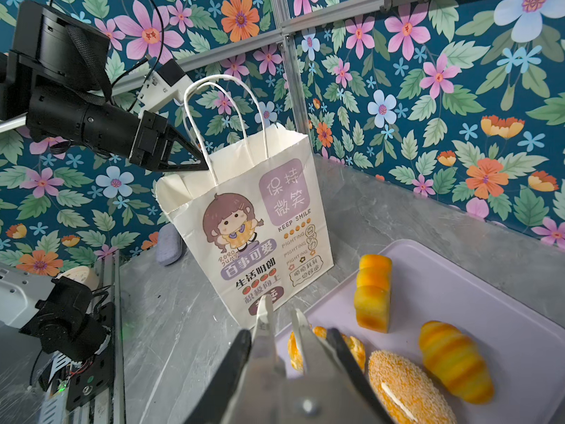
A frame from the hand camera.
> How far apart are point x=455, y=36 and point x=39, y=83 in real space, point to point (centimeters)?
Straight line: 61.6 cm.
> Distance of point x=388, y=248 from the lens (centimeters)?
Around 49.3 cm.
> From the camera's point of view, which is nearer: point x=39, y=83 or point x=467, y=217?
Closer: point x=39, y=83
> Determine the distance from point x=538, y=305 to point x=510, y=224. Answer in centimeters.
My estimate is 18.0 cm.
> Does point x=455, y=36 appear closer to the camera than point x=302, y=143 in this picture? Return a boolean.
false
